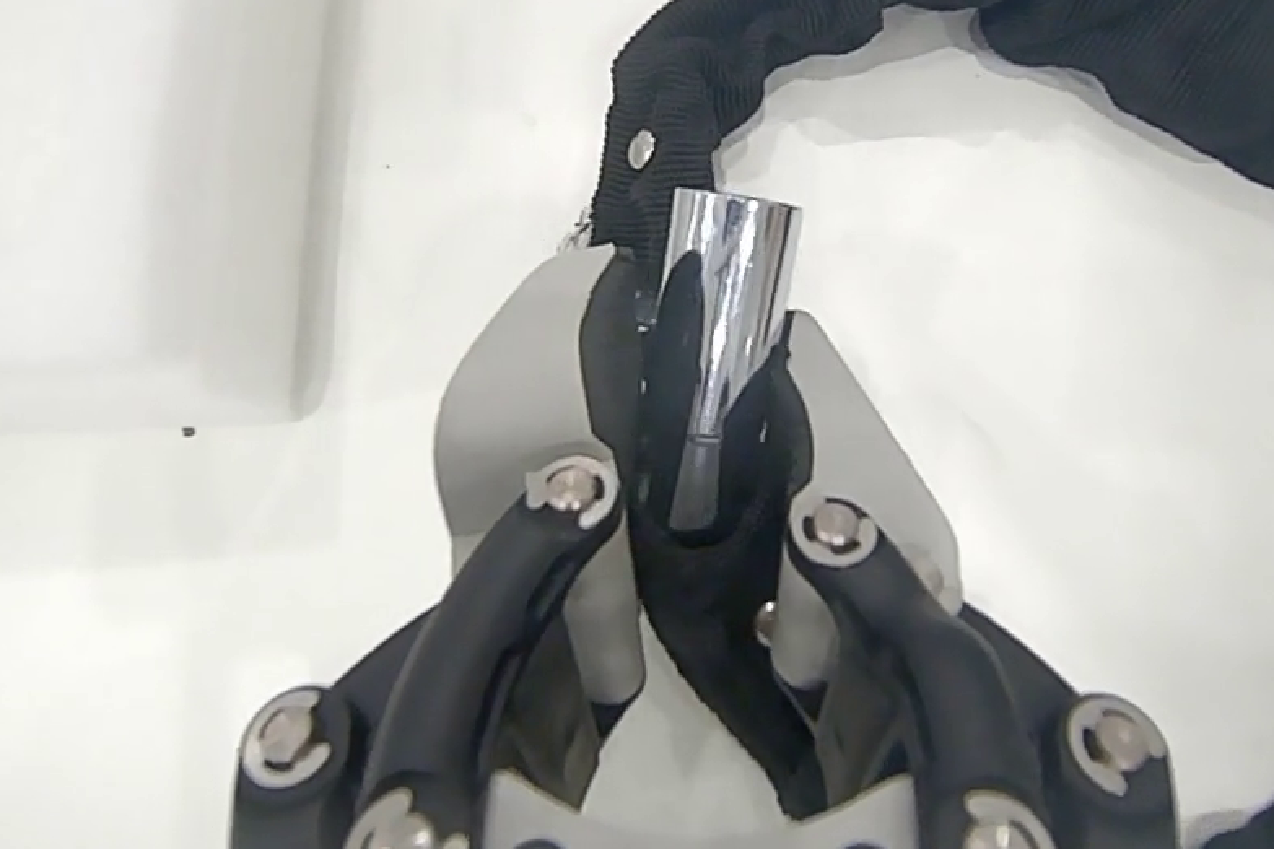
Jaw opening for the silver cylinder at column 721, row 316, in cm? About 1.6 cm
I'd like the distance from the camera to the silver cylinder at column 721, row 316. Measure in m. About 0.107 m
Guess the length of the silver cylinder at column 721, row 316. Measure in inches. About 1.9 in
